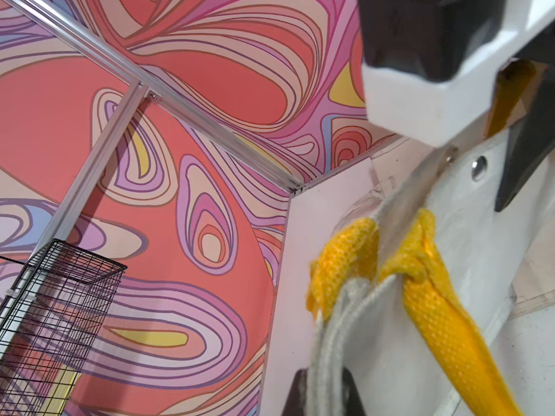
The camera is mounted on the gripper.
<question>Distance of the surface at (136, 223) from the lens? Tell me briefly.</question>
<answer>In camera coordinates, the surface at (136, 223) has a depth of 0.675 meters.</answer>
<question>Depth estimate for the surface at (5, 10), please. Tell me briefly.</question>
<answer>The camera is separated from the surface at (5, 10) by 0.645 meters.</answer>
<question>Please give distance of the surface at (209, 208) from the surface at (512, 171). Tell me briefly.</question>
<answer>The estimated distance from the surface at (512, 171) to the surface at (209, 208) is 0.703 meters.</answer>
